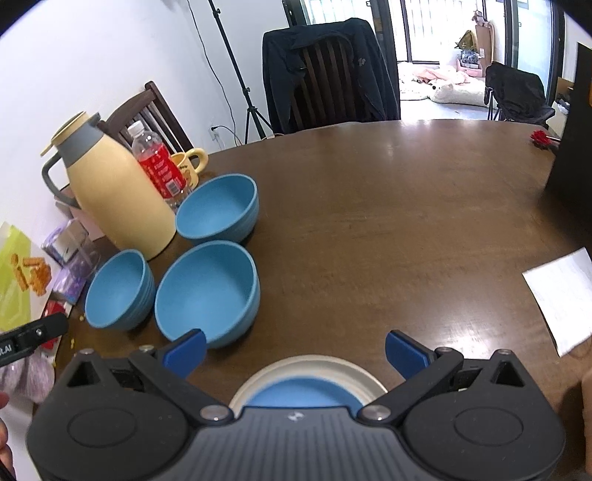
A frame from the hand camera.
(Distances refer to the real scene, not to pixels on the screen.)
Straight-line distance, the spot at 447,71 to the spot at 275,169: 319.7 cm.
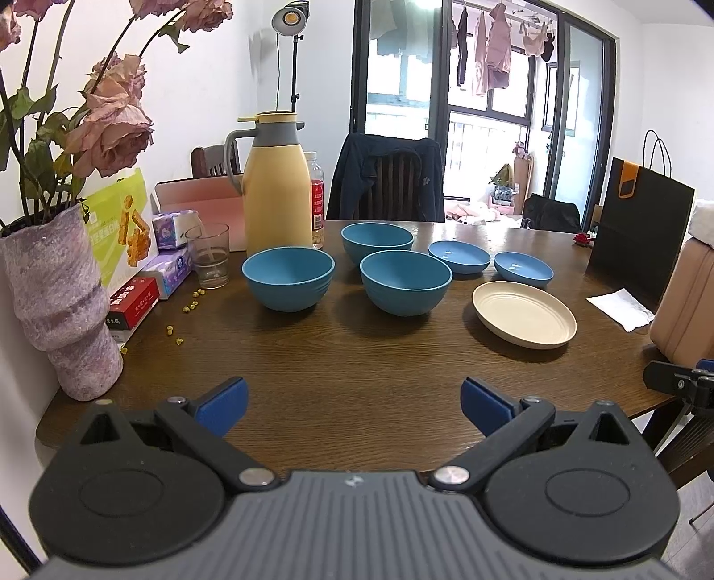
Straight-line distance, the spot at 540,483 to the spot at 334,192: 155.6 cm.
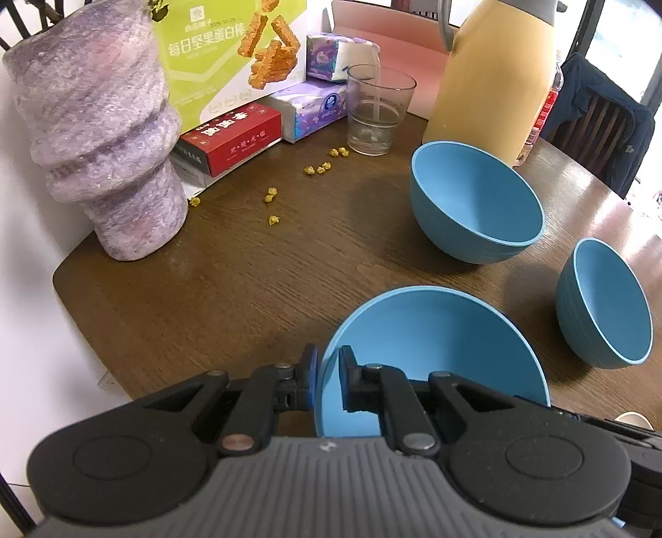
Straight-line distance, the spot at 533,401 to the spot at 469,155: 27.3 cm.
